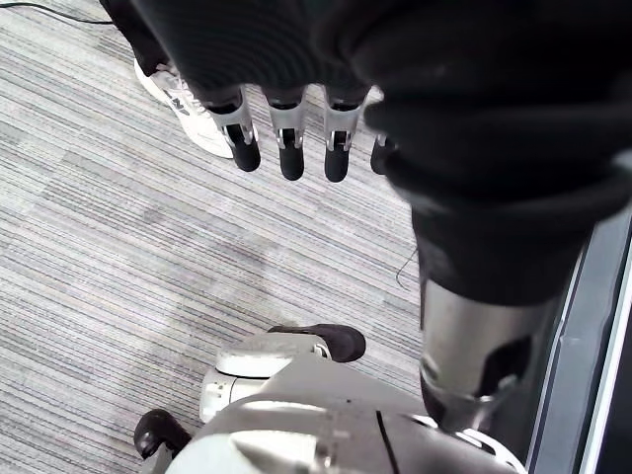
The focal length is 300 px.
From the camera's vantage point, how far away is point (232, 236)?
558mm

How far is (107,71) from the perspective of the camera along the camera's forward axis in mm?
569

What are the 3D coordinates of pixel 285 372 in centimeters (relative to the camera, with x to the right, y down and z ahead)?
(-2.7, 9.0, 21.1)

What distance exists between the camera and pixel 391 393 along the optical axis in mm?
163

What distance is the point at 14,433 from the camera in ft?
1.48

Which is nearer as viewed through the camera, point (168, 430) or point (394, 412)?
point (394, 412)

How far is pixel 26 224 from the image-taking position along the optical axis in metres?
0.50

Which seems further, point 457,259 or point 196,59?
point 196,59

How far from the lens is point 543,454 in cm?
45.0

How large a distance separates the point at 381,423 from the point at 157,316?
497 mm

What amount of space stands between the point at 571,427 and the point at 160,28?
0.66 meters

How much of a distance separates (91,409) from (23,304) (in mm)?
203

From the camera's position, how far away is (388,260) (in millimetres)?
600

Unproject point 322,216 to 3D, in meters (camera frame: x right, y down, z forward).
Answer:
(-0.003, -0.057, 0.593)

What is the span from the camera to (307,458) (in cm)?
10.5

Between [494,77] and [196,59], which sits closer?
[494,77]

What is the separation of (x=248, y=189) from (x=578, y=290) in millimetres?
609

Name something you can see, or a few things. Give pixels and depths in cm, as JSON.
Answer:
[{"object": "floor", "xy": [119, 257], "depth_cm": 51.9}]
